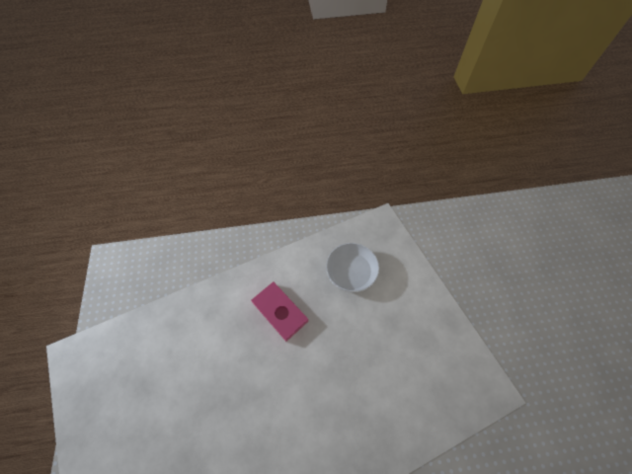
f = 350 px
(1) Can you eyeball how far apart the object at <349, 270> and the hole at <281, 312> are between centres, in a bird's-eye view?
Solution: 5.7 in
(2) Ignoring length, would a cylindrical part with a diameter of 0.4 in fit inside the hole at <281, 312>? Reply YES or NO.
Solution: YES
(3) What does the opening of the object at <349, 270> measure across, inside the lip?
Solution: 3.5 in
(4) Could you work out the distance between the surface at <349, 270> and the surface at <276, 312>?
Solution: 5.8 in
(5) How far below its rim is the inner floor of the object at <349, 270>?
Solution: 0.7 in
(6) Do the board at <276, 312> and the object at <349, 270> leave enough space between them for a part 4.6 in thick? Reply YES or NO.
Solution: NO
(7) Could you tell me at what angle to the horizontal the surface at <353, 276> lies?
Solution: 0°
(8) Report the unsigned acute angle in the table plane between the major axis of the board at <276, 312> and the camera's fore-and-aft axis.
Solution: 42°
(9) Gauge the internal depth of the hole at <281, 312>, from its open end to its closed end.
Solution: 0.5 in
